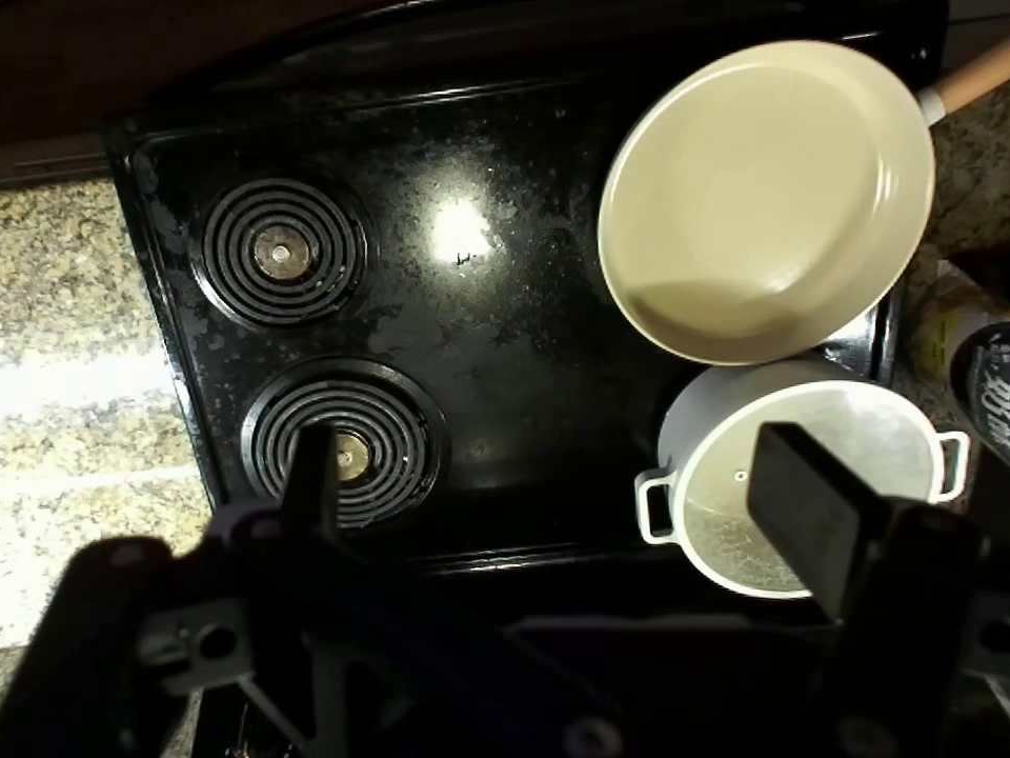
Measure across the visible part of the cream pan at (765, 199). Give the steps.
Physical size ≈ 23.4 cm
Edges: (716, 61), (926, 217)
Size in pixels = sqrt((926 - 716)^2 + (217 - 61)^2) = 262 px
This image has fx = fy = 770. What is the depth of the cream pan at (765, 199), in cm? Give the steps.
Distance from the camera = focal length * physical size / size in pixels = 770 * 23.4 / 262 = 68.8 cm
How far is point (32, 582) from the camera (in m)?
0.982
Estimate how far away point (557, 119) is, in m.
0.703
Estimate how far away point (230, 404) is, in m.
0.827
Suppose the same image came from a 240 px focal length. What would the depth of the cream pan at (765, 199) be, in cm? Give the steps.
Distance from the camera = focal length * physical size / size in pixels = 240 * 23.4 / 262 = 21.4 cm
